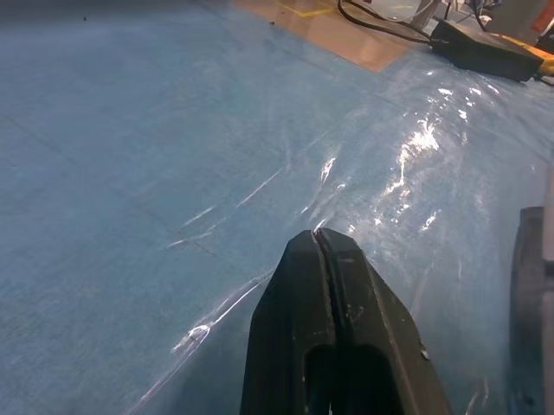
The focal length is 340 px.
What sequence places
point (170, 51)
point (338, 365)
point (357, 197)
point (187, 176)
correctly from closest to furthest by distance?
point (338, 365) → point (187, 176) → point (357, 197) → point (170, 51)

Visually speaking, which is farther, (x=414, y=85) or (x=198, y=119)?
(x=414, y=85)

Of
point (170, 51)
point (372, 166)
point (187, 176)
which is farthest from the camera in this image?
point (170, 51)

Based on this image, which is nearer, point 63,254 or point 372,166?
point 63,254

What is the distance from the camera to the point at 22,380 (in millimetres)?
94

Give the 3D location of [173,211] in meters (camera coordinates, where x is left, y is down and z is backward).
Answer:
(0.049, -0.001, -0.155)

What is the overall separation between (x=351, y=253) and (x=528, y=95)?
67.1 cm

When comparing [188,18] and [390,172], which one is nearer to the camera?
[390,172]

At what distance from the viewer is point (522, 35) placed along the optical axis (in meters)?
0.76

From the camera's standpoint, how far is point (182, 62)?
0.27 m

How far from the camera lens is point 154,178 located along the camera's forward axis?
0.17 m

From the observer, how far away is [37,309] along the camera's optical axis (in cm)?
10.8

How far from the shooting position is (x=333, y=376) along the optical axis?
2.43 inches

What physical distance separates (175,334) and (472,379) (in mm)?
122

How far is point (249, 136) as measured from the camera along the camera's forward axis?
0.724 ft

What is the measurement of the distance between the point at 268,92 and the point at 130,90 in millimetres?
107

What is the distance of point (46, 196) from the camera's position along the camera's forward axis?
0.14m

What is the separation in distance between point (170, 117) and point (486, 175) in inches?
10.26

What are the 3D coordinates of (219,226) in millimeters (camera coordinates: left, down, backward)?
(28, 6, -157)

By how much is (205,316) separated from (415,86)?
0.40 meters

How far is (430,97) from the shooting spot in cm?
39.8

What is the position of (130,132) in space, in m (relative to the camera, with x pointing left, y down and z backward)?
(0.083, -0.045, -0.187)

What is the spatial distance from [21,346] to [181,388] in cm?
5.0
